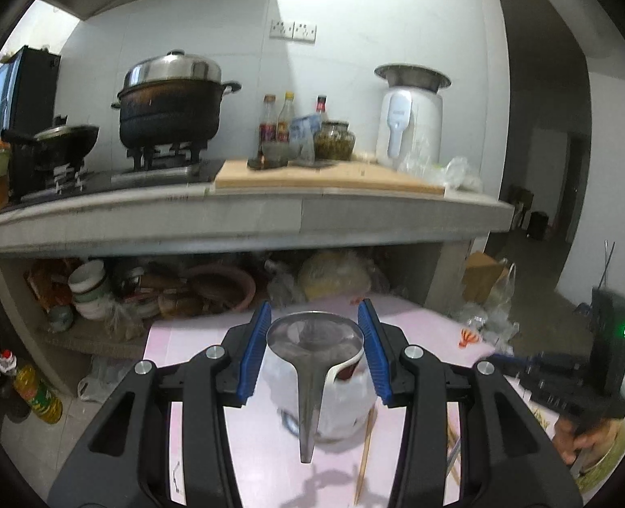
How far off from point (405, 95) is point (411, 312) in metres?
0.641

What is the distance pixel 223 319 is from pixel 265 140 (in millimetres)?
599

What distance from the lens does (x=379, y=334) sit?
0.299 ft

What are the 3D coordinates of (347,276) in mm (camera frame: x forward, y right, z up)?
(631, 90, -58)

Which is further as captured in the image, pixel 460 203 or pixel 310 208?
pixel 460 203

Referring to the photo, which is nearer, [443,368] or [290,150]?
[443,368]

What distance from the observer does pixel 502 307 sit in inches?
46.14

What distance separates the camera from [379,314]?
1.903 ft

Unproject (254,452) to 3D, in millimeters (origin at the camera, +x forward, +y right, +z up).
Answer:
(267, -85, -288)

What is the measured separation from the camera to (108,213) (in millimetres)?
299

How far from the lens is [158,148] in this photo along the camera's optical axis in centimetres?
53.2

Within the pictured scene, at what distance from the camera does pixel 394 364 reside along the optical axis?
0.244ft

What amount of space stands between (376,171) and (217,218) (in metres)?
0.379

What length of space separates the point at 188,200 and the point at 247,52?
724mm

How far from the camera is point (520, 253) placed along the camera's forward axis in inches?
94.73

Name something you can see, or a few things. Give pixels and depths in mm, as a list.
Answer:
- steel spoon (311,351): 108 mm

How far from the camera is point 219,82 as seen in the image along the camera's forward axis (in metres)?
0.447

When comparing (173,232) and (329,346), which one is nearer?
(329,346)
